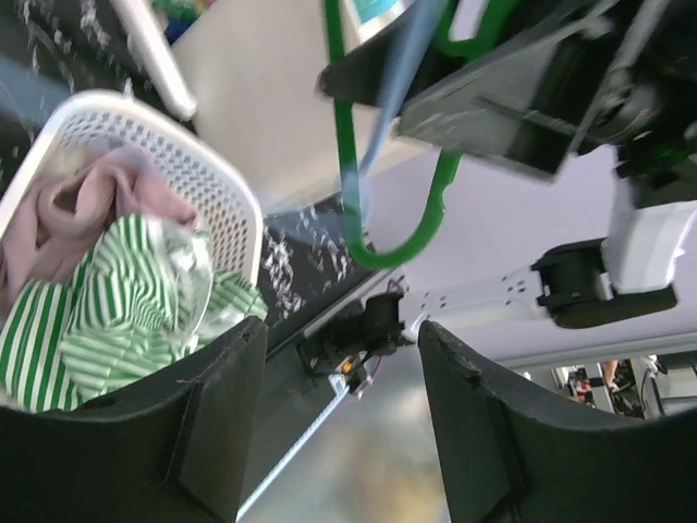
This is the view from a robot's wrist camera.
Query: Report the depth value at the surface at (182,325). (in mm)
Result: 421 millimetres
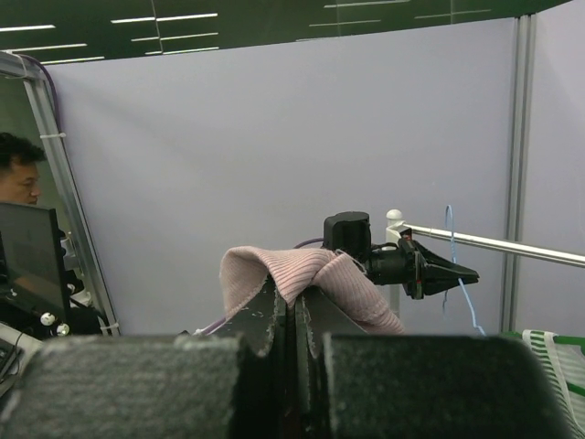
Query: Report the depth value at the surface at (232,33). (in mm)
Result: 1602 millimetres
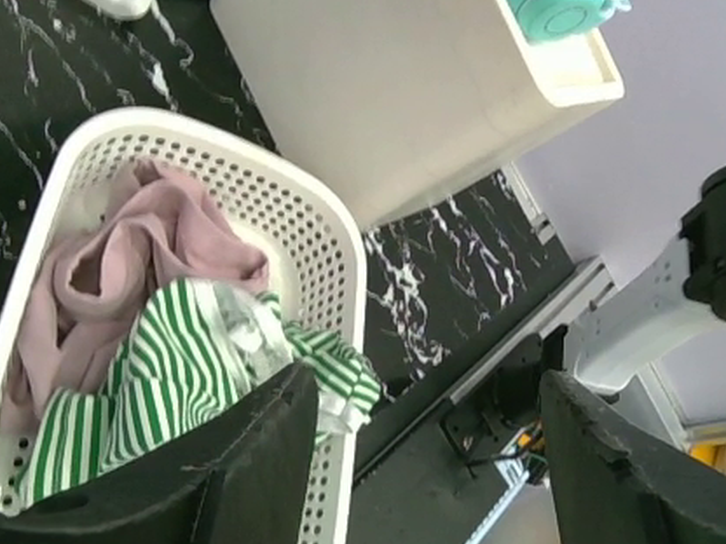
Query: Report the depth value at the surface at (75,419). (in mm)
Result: 424 millimetres
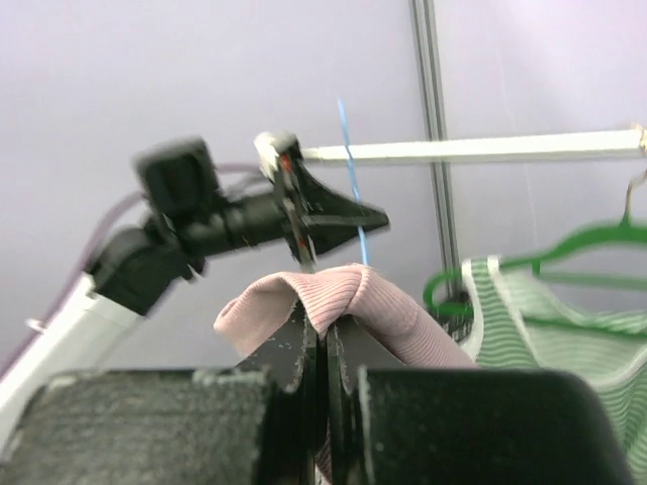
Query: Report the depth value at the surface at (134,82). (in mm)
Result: 574 millimetres
